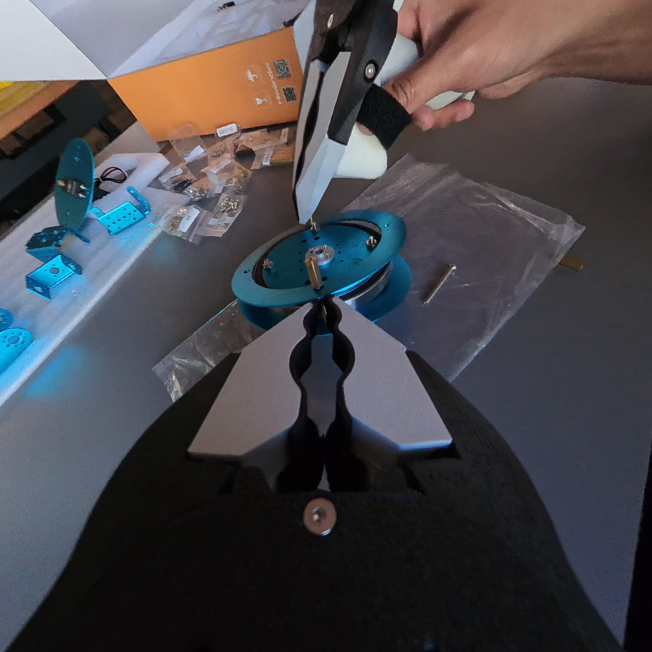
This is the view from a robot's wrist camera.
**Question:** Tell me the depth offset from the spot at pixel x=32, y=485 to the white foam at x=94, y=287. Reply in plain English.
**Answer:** About 90 millimeters.

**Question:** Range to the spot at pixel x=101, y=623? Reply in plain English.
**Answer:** Around 38 millimeters.

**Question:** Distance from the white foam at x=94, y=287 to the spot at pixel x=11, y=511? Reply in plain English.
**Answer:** About 205 millimeters apart.

